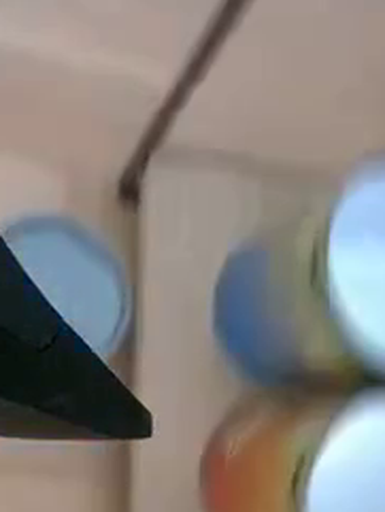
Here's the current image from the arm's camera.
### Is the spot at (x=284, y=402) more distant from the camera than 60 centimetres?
no

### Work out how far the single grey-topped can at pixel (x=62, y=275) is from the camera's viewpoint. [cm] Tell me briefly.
Around 30.0 centimetres.

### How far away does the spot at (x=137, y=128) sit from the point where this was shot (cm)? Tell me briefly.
Estimated at 35.1 centimetres.

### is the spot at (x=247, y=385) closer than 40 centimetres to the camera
yes

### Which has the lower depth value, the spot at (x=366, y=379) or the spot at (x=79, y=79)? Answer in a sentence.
The spot at (x=366, y=379) is nearer.

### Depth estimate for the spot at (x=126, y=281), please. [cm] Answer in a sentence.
It's about 30.1 centimetres away.

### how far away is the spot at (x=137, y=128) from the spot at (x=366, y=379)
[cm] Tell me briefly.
Straight line: 18.7 centimetres.

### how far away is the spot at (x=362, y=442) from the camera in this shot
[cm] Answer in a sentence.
I'd estimate 19.8 centimetres.

